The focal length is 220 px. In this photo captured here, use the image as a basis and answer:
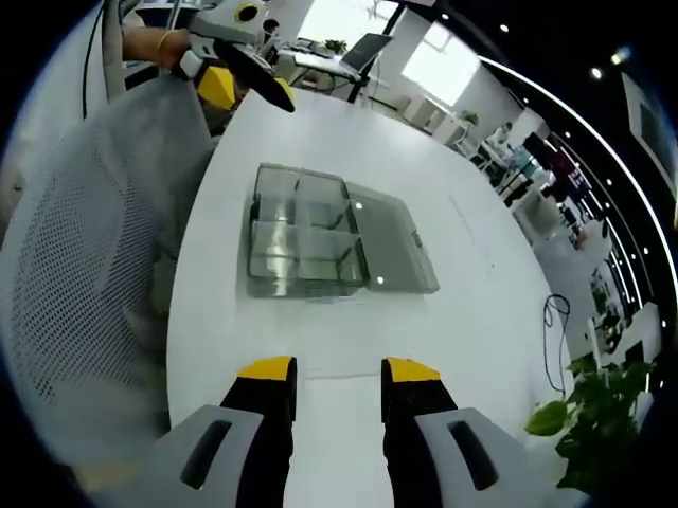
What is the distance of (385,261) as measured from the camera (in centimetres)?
26.6

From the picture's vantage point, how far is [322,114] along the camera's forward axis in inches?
21.09

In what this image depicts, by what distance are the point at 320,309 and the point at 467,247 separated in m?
0.38

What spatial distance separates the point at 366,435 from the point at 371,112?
0.96 metres

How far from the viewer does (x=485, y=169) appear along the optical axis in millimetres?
2965

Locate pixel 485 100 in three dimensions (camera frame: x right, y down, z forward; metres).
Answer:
(3.586, -3.921, 3.555)

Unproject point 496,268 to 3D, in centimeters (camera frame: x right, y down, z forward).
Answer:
(38.7, 2.2, 45.6)

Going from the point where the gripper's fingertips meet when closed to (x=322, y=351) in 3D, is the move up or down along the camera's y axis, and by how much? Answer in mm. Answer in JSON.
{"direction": "down", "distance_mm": 29}

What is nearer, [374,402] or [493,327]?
[374,402]

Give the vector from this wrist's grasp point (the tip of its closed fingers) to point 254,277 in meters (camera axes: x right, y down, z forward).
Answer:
(-0.073, -0.047, 0.047)

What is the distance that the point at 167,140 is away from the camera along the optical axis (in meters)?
0.20

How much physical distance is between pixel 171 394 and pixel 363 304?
8.92 inches

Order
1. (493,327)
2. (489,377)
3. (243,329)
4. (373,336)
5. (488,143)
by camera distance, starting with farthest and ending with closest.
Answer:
(488,143) → (493,327) → (489,377) → (373,336) → (243,329)

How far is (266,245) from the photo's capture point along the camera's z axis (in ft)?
0.74

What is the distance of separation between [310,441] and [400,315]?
0.18m

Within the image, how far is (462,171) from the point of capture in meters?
0.79

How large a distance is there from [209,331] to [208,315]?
0.02 metres

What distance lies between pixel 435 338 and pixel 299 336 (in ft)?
0.60

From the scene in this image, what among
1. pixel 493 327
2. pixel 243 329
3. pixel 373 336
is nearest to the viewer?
pixel 243 329

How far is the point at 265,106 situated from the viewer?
458 millimetres

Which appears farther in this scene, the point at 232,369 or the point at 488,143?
the point at 488,143

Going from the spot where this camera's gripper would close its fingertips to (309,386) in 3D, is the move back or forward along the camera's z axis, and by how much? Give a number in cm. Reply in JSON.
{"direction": "forward", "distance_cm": 5.7}

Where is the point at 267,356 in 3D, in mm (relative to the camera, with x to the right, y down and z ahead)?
(-66, 88, 184)

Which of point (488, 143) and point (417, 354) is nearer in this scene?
point (417, 354)

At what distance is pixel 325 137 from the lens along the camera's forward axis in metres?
0.46

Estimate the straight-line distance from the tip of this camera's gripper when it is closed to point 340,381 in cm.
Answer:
9.1

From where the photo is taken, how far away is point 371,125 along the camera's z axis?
635mm
